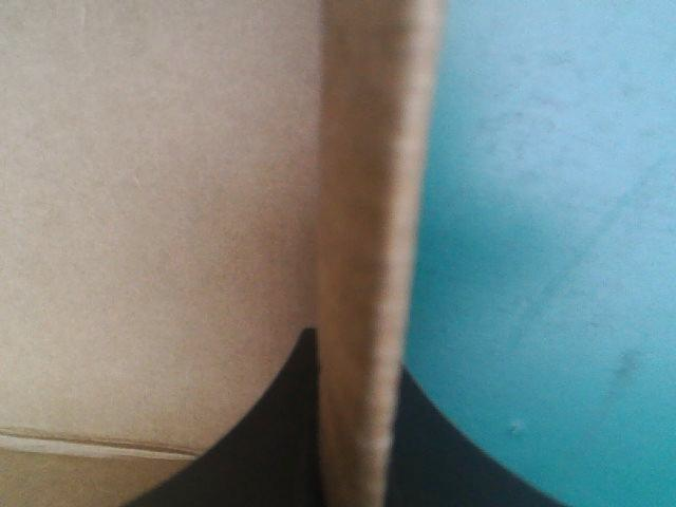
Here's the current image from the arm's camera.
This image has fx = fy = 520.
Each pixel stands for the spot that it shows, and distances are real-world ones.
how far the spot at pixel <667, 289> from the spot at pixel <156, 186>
approx. 14.6 centimeters
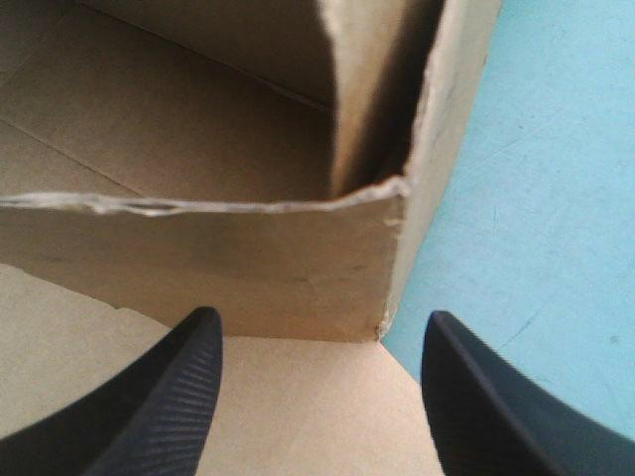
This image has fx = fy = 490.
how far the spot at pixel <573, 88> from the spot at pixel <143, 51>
approx. 25.7 centimeters
